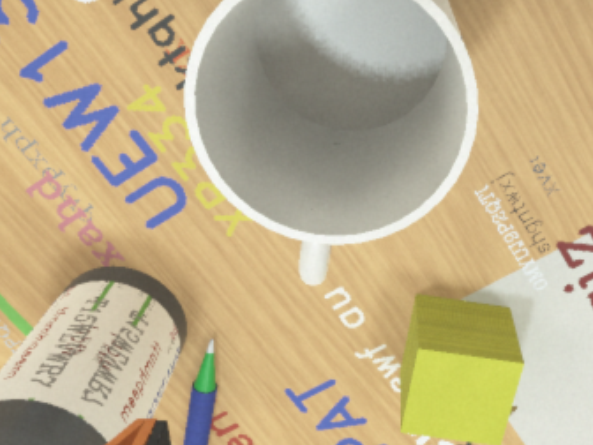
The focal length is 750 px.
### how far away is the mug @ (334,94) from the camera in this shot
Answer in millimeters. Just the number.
326

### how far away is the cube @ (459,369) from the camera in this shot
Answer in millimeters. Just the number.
326

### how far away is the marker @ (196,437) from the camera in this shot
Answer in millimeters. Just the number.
404

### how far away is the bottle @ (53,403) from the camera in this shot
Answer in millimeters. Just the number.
288

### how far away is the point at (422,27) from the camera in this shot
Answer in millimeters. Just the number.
309

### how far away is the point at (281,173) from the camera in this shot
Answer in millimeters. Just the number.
270

